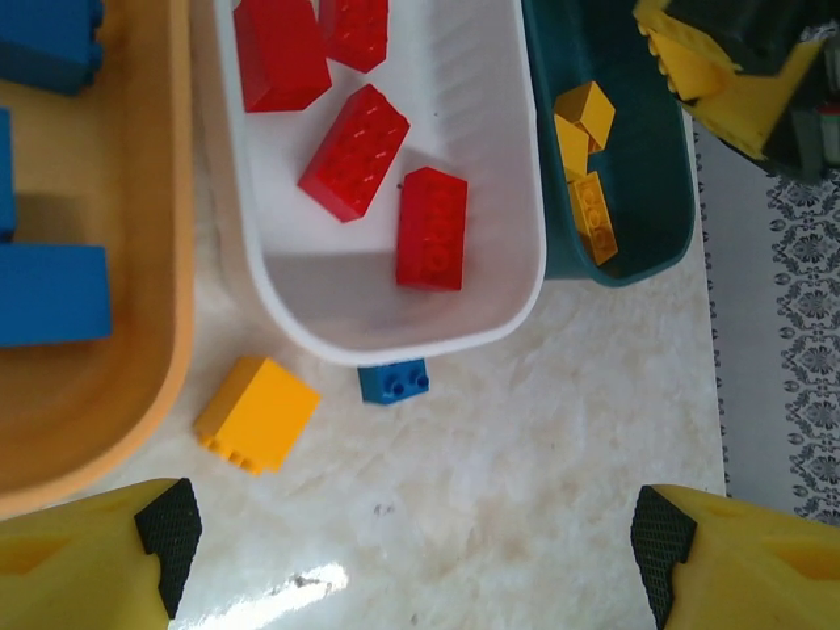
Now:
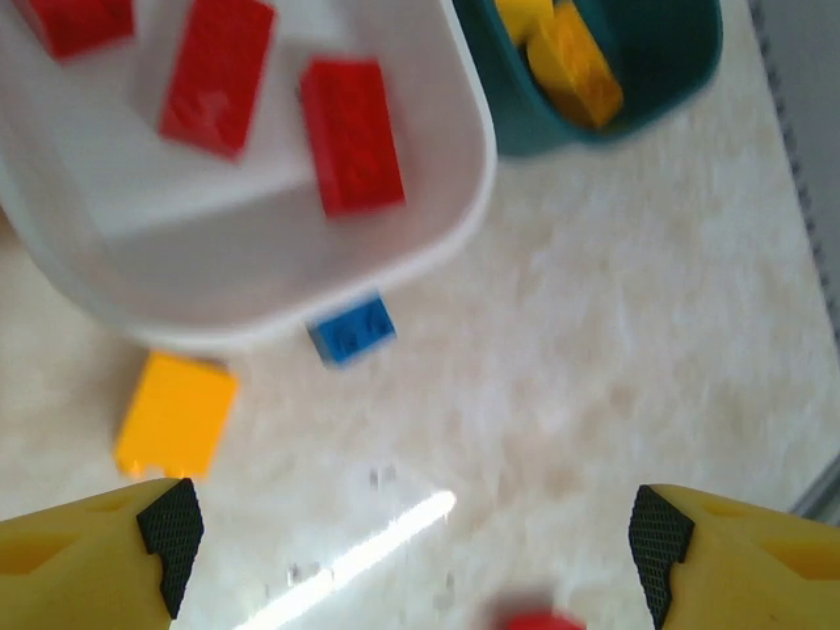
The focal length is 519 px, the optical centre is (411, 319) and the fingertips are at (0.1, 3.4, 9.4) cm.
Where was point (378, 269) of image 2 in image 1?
[441, 336]
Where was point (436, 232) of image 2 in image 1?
[492, 322]
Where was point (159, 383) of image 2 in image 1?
[265, 384]
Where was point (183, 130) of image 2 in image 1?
[320, 187]
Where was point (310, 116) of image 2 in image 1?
[405, 206]
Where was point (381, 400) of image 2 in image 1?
[397, 444]
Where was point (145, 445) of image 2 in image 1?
[238, 434]
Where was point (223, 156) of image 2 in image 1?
[337, 216]
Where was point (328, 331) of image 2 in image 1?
[382, 374]
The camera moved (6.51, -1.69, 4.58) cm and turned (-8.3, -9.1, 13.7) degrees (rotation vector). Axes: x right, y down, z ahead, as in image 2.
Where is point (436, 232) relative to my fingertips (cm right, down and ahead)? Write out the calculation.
Match in image 1: (492, 322)
Lens distortion: small
With the camera's turn undone = (492, 322) rotated by (8.3, 9.1, -13.7) degrees = (569, 215)
Disparity in x = 569 − 436 = 133 px
Pixels from centre = 569 − 411 = 158 px
Depth = (focal length × move right − pixels from centre × move ahead) / disparity = (519 × 6.51 − 158 × 4.58) / 133 = (3378.69 − 723.64) / 133 = 2655.05 / 133 = 20.0 cm
Right of the camera = (x − centre x) × depth / focal length = (436 − 411) × 20.0 / 519 = 1.0 cm
Down from the camera = (y − centre y) × depth / focal length = (232 − 319) × 20.0 / 519 = -3.4 cm
From the fingertips = (right, down, depth) − fingertips = (1.0, -3.4, 20.0) − (0.1, 3.4, 9.4) = (0.9, -6.8, 10.6) cm
Would the fingertips close on that exact spot? no
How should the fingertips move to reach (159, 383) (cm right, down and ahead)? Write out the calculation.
Match in image 1: (265, 384)
Lens distortion: small
With the camera's turn undone = (265, 384) rotated by (8.3, 9.1, -13.7) degrees = (361, 330)
Disparity in x = 361 − 159 = 202 px
Pixels from centre = 361 − 411 = -50 px
Depth = (focal length × move right − pixels from centre × move ahead) / disparity = (519 × 6.51 − (-50) × 4.58) / 202 = (3378.69 − (-229)) / 202 = 3607.69 / 202 = 17.9 cm
Right of the camera = (x − centre x) × depth / focal length = (159 − 411) × 17.9 / 519 = -8.7 cm
Down from the camera = (y − centre y) × depth / focal length = (383 − 319) × 17.9 / 519 = 2.2 cm
From the fingertips = (right, down, depth) − fingertips = (-8.7, 2.2, 17.9) − (0.1, 3.4, 9.4) = (-8.8, -1.2, 8.5) cm
Would the fingertips close on that exact spot? no
